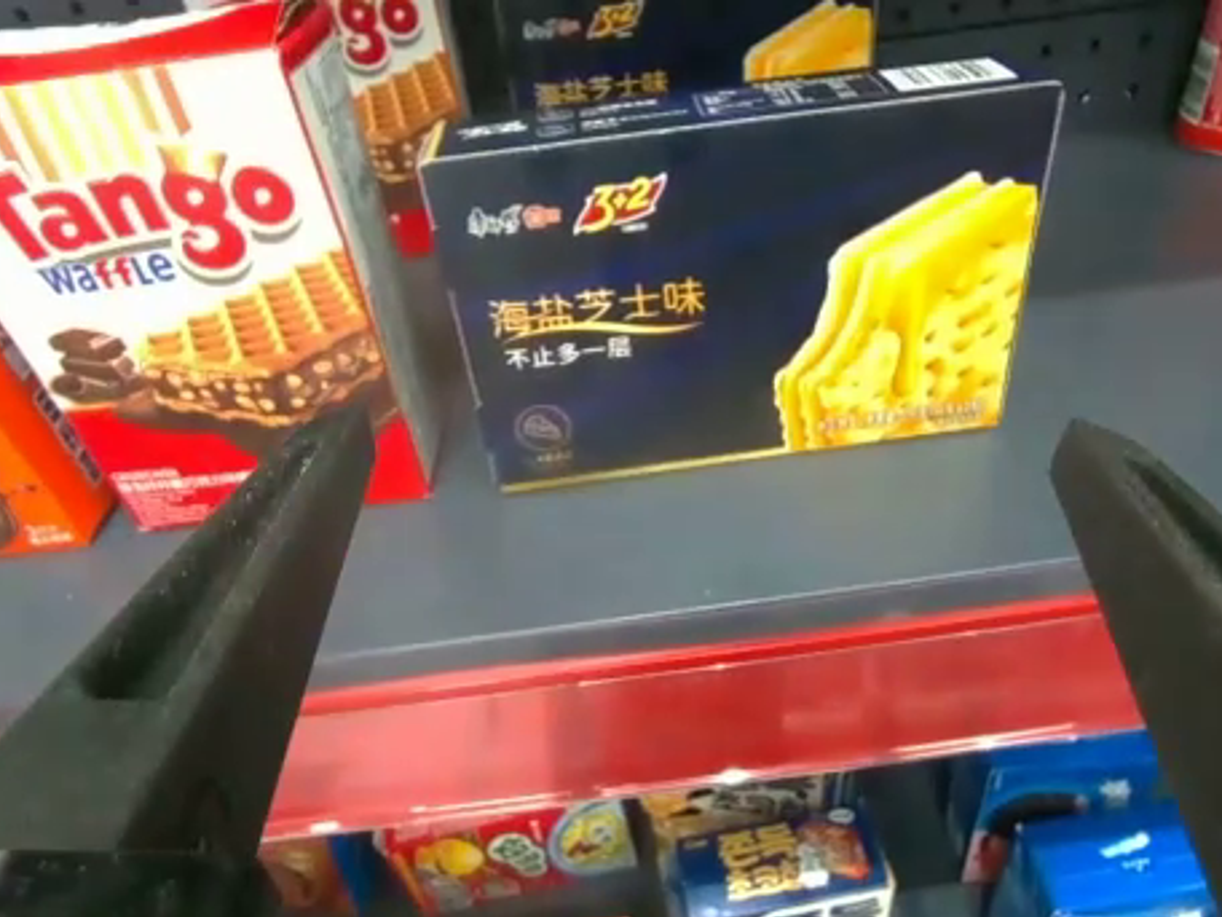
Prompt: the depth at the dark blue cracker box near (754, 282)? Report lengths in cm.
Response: 22.3

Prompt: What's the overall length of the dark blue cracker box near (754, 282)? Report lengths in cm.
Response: 14.8

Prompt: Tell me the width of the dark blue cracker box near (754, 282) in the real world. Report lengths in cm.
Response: 9.7

